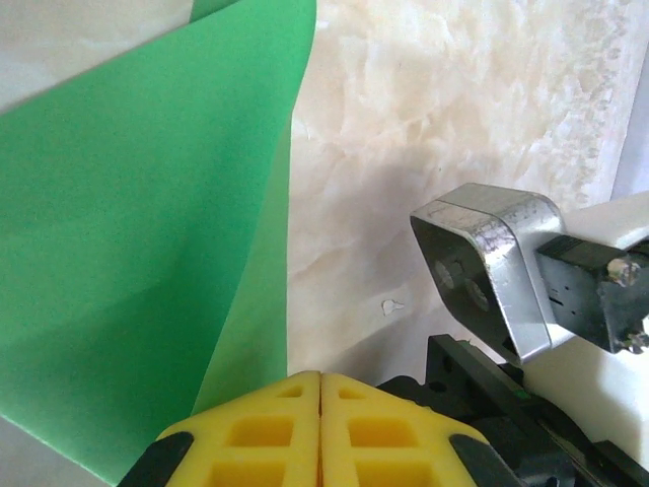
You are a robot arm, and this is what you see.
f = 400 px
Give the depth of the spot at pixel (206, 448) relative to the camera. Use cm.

Maybe 6.0 cm.

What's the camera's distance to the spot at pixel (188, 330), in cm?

Looks like 9.3 cm.

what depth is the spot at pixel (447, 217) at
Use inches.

Approximately 4.3 in.

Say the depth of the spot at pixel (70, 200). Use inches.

Somewhere near 2.8 in.

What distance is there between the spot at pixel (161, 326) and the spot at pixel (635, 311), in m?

approx 0.101 m

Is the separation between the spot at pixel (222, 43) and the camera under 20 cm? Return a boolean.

True

